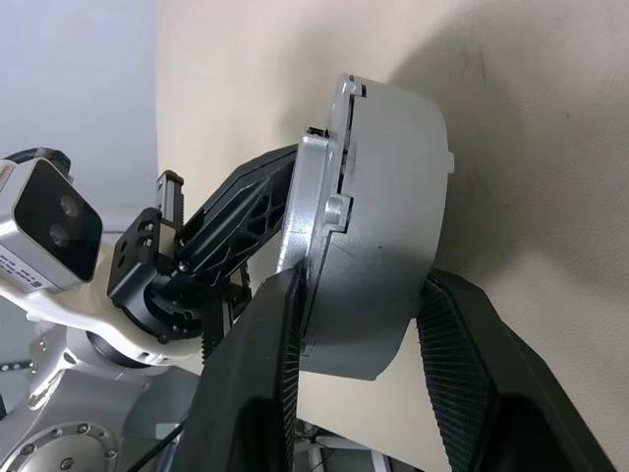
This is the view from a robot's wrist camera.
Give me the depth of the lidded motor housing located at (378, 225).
8.1 cm.
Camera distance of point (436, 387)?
7.9 cm.
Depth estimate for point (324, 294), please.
8.6 cm.
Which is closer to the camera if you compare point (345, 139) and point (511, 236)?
Point (345, 139).
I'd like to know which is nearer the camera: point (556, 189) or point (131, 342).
Point (556, 189).
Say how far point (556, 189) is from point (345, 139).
5.7 cm.
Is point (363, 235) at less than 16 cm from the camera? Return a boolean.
True
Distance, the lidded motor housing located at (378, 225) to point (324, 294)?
1.9 cm.
